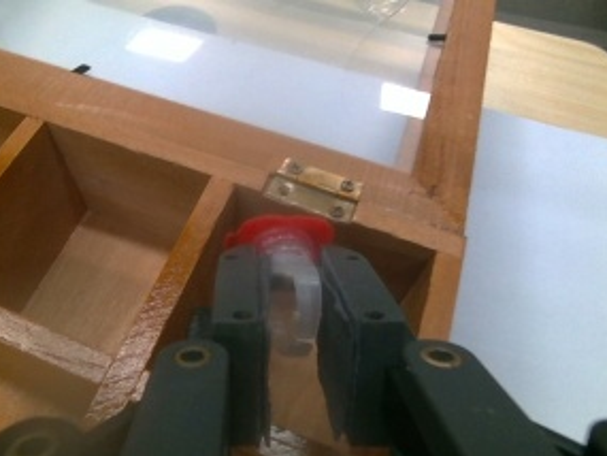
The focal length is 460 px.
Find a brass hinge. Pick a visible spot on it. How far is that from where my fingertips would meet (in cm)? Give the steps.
Where the fingertips would meet: at (282, 282), depth ≈ 11.2 cm
Brass hinge: at (305, 186), depth ≈ 13.2 cm
Ahead = object depth - fingertip depth = 13.2 - 11.2 = 2.0 cm
Right of the fingertips ≈ 0.8 cm
Down from the fingertips ≈ -2.6 cm
Distance = sqrt(ahead^2 + right^2 + down^2) = sqrt(2.0^2 + 0.8^2 + (-2.6)^2) = 3.4 cm
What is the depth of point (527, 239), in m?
0.178
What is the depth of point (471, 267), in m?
0.172
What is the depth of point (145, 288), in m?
0.166
